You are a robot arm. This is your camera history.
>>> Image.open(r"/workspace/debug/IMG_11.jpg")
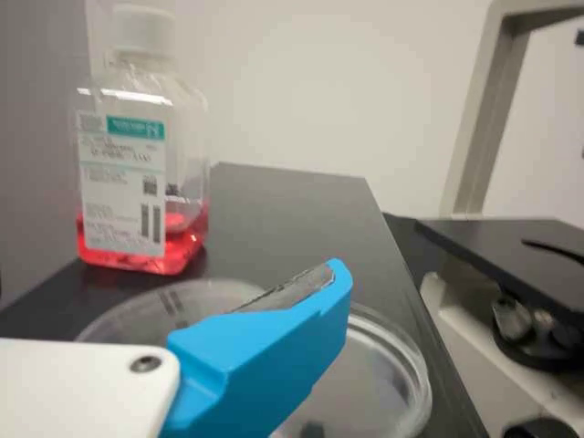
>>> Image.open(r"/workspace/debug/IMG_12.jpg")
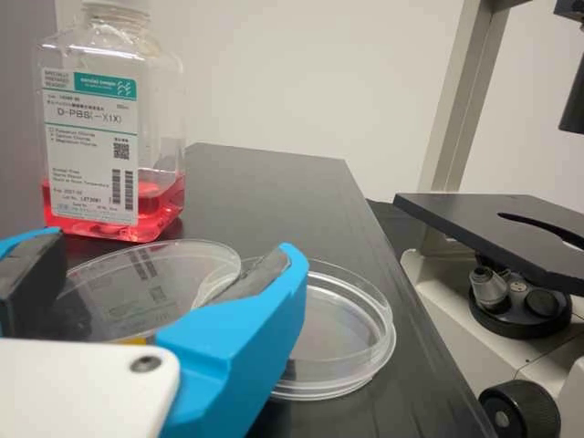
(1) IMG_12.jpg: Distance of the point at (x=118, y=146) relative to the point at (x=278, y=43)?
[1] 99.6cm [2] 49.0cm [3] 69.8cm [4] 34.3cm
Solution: 1
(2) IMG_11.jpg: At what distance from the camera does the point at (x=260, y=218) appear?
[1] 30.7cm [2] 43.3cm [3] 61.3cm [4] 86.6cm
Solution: 2
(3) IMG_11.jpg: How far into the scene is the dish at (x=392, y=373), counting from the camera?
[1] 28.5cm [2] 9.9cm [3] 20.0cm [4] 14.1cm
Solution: 3
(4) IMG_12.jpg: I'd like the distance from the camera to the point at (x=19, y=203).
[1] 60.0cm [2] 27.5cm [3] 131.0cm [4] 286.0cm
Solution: 2
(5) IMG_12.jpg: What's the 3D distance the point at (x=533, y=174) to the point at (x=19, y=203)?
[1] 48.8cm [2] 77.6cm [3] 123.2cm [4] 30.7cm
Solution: 3
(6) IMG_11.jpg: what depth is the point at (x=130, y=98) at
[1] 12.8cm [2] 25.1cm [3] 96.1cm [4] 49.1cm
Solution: 2
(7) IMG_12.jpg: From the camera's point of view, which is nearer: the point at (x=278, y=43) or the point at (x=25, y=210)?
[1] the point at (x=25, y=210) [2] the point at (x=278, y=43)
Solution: 1
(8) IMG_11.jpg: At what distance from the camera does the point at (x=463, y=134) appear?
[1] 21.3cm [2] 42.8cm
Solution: 2
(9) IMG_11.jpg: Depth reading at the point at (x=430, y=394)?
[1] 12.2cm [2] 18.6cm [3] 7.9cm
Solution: 2
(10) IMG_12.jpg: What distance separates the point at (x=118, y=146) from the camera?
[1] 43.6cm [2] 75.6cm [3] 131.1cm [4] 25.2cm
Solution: 4
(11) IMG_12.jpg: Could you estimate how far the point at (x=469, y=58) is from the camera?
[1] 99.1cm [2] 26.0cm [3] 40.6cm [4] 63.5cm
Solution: 3
